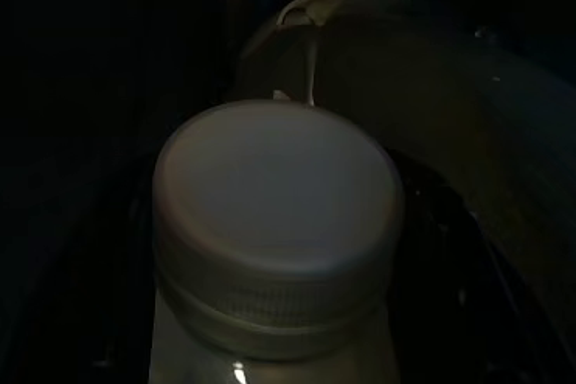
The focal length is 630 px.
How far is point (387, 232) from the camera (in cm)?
8.4
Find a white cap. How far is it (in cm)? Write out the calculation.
Location: (280, 201)
Edge pixels: (278, 101), (278, 358)
Apparent span = 358 − 101 = 257 px
Real span ≈ 3.8 cm
Distance = focal length × real span ÷ apparent span = 630 × 3.8 ÷ 257 = 9.3 cm
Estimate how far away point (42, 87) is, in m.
0.518
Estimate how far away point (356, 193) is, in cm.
8.8
